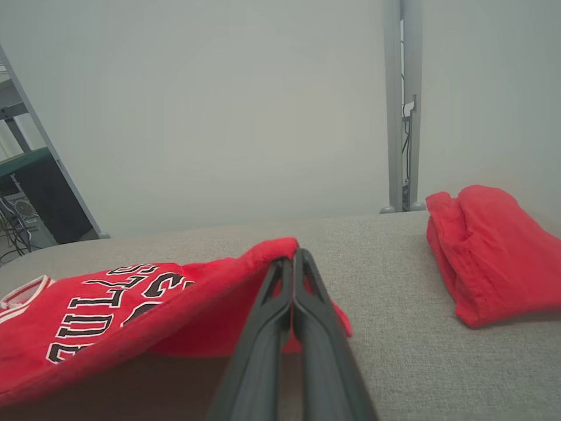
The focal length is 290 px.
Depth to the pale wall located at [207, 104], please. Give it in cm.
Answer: 72.8
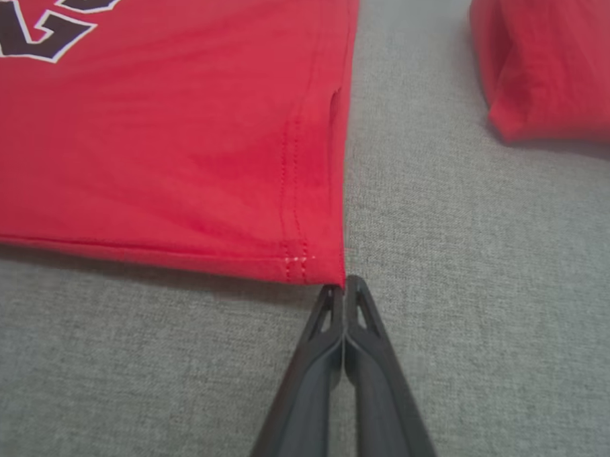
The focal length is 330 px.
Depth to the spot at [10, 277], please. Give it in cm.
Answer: 12.1
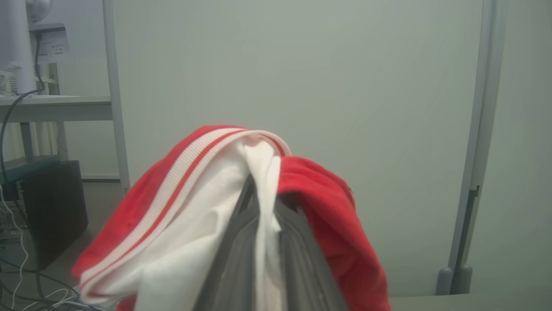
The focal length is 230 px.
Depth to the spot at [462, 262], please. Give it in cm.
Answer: 69.6
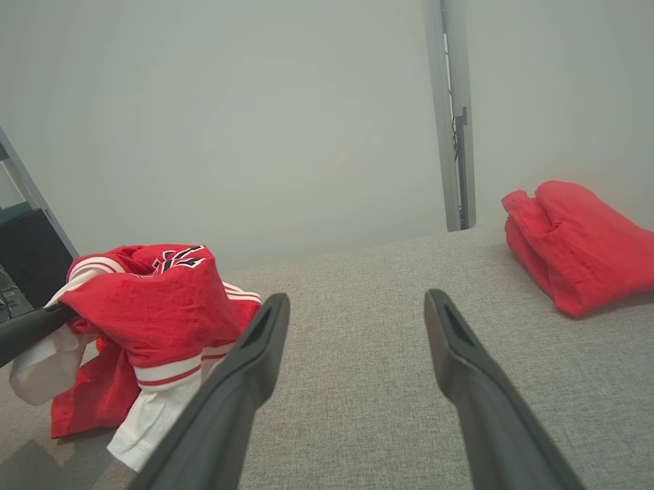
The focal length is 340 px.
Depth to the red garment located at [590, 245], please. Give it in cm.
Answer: 25.8
